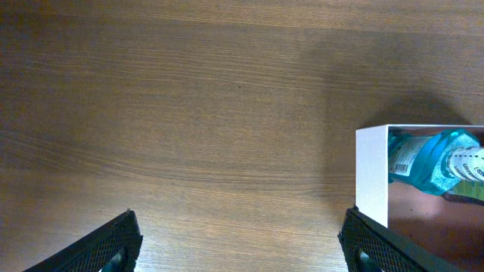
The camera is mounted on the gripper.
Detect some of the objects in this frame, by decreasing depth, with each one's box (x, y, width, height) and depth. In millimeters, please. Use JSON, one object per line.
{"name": "white box", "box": [355, 125, 129, 145], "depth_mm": 373}
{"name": "blue plastic bottle", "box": [388, 129, 96, 66], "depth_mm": 258}

